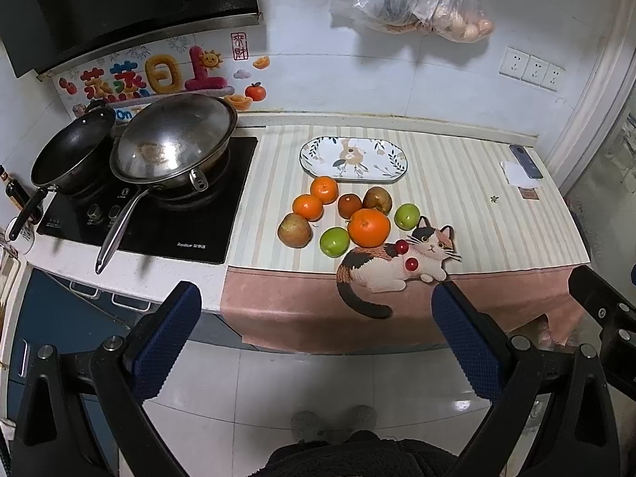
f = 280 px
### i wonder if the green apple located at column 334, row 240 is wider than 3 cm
yep

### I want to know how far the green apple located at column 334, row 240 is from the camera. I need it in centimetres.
53.0 cm

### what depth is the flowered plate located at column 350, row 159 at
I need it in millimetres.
720 mm

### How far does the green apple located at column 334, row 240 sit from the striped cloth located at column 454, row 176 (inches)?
16.1 in

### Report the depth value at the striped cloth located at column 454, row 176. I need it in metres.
0.698 m

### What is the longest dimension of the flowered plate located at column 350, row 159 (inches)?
11.0 in

